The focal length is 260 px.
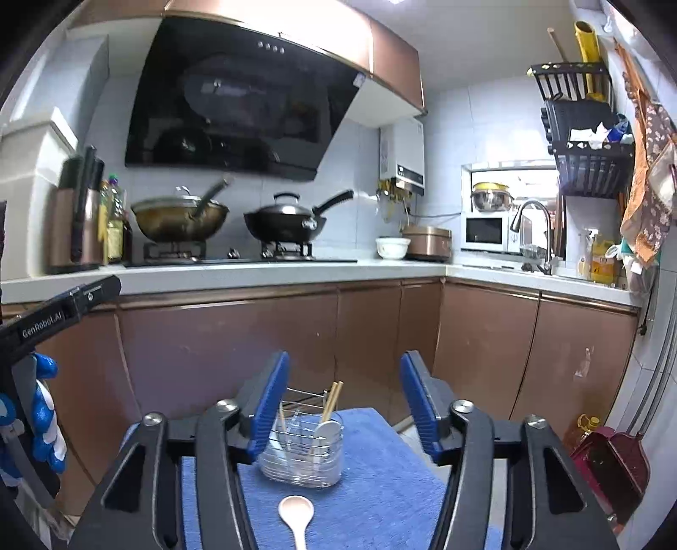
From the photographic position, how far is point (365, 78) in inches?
34.47

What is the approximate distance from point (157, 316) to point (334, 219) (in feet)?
3.62

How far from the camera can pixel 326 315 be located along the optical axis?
2.357 ft

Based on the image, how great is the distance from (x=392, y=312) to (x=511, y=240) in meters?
0.94

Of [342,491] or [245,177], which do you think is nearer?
[342,491]

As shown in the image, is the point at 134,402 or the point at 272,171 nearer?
the point at 134,402

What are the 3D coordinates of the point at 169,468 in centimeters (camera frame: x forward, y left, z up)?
(5.4, 5.6, -5.8)

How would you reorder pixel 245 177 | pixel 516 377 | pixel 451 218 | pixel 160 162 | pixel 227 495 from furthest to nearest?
pixel 451 218 > pixel 245 177 > pixel 516 377 > pixel 160 162 > pixel 227 495

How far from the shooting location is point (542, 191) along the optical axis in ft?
3.78

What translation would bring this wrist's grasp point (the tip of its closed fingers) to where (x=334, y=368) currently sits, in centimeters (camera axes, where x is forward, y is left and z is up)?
(63.8, 3.1, -20.6)

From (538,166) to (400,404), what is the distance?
1557mm

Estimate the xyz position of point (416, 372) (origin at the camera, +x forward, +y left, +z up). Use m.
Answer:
(0.103, -0.030, -0.035)

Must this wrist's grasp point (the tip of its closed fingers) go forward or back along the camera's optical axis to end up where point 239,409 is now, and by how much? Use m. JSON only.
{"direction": "back", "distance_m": 0.050}

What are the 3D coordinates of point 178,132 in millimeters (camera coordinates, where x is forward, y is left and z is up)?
(697, 619, 581)

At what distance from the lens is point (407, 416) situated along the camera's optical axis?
3.694 feet

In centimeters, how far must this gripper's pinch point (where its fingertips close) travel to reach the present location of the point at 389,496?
37.8

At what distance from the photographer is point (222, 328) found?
20.94 inches

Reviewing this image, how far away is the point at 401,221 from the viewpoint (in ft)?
5.73

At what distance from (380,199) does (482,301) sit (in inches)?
36.98

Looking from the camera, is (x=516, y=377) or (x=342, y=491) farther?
(x=516, y=377)

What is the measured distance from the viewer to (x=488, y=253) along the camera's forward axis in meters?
1.43

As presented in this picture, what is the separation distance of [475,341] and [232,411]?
1127 mm

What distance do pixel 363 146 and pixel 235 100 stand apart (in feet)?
3.16

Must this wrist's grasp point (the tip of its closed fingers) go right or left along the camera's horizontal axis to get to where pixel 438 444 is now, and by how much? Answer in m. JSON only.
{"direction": "right", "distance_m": 0.029}

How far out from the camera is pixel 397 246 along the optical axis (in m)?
1.43

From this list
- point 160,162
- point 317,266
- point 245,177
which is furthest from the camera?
point 245,177

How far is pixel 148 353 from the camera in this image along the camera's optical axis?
0.42 metres
